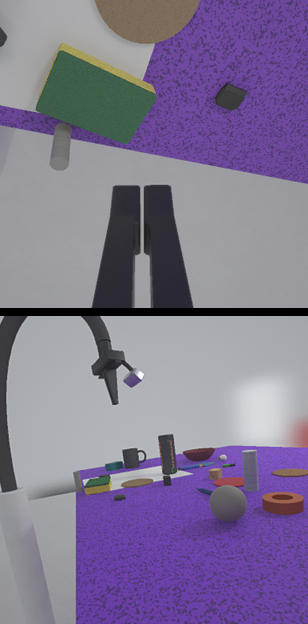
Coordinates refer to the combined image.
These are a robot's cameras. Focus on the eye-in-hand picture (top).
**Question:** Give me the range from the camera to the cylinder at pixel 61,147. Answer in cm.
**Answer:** 32.3 cm.

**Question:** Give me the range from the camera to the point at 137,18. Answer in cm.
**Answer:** 29.7 cm.

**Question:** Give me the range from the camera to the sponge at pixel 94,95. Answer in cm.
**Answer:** 31.4 cm.

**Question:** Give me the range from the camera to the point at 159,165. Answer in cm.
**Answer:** 166.7 cm.

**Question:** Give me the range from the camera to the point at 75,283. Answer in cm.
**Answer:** 224.2 cm.

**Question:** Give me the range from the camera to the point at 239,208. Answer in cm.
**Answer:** 199.7 cm.

